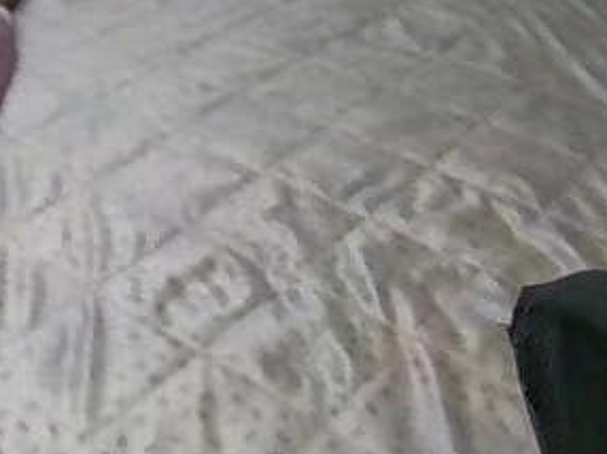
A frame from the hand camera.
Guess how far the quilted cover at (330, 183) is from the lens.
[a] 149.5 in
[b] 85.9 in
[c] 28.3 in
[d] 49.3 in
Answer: [c]
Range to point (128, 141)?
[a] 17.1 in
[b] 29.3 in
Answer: [b]
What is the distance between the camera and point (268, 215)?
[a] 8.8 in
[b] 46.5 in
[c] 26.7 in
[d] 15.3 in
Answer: [c]
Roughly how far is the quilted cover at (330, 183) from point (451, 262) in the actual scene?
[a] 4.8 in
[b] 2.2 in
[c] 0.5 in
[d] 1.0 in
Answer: [a]
